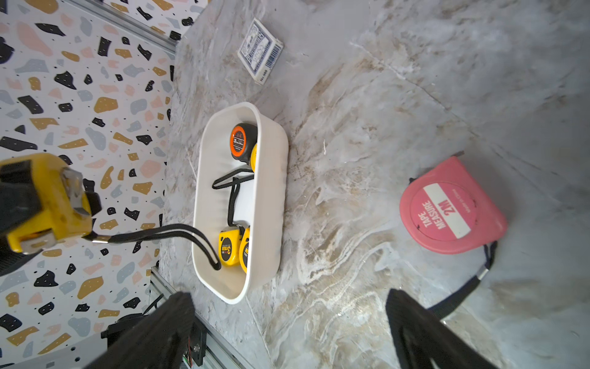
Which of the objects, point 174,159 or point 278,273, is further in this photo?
point 174,159

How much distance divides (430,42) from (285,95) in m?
0.184

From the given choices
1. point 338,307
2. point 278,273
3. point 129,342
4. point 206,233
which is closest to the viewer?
point 129,342

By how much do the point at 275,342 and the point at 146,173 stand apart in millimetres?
662

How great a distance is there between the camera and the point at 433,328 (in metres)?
0.070

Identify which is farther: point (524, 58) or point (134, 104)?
point (134, 104)

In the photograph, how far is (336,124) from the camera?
249mm

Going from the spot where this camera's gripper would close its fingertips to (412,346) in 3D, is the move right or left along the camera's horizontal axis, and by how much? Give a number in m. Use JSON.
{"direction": "right", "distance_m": 0.047}

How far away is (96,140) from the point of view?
2.003 feet

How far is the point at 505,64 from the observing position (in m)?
0.152

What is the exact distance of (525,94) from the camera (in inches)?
5.70

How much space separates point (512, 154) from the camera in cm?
14.7

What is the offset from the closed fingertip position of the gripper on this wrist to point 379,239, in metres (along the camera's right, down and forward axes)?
(0.087, 0.001, 0.110)

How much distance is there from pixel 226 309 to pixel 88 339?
9.29 inches

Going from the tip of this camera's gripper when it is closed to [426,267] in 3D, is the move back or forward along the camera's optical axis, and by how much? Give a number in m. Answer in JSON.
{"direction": "forward", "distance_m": 0.081}

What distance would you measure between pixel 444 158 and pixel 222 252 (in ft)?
1.070

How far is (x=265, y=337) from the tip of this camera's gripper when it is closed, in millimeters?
267

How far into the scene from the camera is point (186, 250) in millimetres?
520

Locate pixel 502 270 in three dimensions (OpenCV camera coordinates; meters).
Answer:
(0.150, 0.057, 0.146)

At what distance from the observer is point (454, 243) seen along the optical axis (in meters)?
0.149

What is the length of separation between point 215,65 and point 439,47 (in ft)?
1.500

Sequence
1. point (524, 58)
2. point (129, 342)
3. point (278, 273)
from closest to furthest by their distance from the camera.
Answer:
1. point (129, 342)
2. point (524, 58)
3. point (278, 273)

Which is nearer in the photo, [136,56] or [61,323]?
[61,323]

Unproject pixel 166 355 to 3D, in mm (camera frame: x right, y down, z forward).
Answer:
(-48, 62, 80)

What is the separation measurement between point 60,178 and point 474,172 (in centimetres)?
28.4

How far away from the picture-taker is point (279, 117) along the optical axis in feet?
1.047

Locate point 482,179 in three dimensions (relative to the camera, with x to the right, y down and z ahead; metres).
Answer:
(0.146, -0.003, 0.156)
